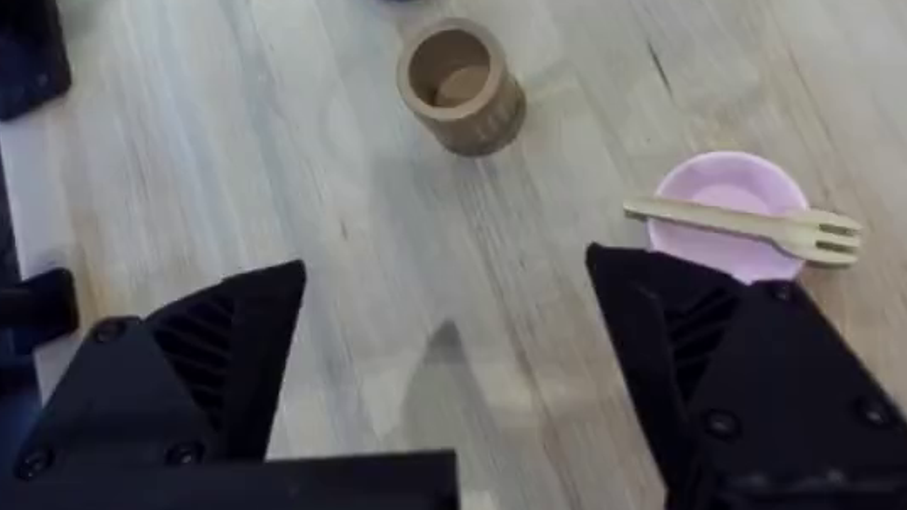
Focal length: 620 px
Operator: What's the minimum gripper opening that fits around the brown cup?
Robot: Approx. 0.05 m.
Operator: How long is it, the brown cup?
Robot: Approx. 0.08 m.
